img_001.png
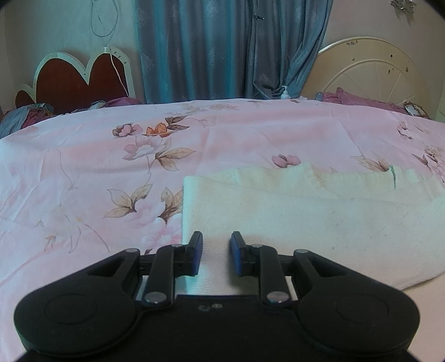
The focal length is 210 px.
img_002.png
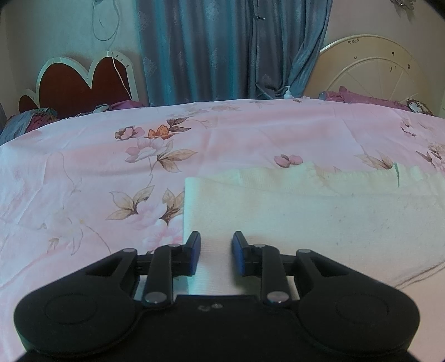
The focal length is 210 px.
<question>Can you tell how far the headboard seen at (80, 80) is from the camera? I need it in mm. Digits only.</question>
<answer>1231</answer>
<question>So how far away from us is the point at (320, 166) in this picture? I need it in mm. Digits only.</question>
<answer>246</answer>
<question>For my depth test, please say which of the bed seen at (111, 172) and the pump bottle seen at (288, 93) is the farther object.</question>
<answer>pump bottle</answer>
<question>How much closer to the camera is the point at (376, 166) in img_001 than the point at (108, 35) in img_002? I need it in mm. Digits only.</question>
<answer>825</answer>
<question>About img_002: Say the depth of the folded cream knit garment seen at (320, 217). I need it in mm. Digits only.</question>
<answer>179</answer>
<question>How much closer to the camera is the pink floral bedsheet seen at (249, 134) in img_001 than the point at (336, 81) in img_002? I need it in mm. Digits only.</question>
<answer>993</answer>
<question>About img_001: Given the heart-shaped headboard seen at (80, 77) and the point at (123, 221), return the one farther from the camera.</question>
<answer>heart-shaped headboard seen at (80, 77)</answer>
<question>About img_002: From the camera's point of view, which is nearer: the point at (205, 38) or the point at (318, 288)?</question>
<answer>point at (318, 288)</answer>
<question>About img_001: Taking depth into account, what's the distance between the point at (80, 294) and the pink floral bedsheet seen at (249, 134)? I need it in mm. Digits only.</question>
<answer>290</answer>
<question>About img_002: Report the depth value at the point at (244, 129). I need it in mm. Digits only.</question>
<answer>309</answer>
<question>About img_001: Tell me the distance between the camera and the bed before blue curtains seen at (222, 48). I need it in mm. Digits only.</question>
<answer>1167</answer>
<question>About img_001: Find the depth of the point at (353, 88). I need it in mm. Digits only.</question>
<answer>1318</answer>
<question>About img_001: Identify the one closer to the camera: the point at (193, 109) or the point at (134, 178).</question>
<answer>point at (134, 178)</answer>
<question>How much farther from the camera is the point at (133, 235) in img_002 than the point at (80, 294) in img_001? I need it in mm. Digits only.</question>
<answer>128</answer>
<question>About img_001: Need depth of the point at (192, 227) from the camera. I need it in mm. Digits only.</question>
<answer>170</answer>
